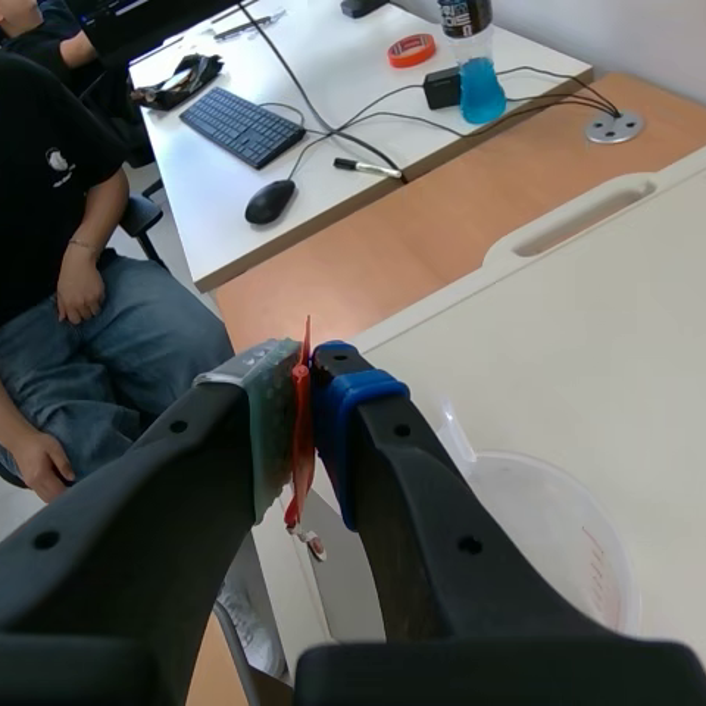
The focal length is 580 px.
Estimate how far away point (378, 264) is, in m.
0.754
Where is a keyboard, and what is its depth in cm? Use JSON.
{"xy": [244, 127], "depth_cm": 109.9}
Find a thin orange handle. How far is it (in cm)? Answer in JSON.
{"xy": [303, 441], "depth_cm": 12.5}
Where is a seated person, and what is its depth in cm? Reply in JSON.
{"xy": [11, 219], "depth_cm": 100.8}
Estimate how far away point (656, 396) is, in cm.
28.7
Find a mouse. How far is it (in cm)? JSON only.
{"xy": [269, 202], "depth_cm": 88.1}
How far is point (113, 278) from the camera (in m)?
1.170
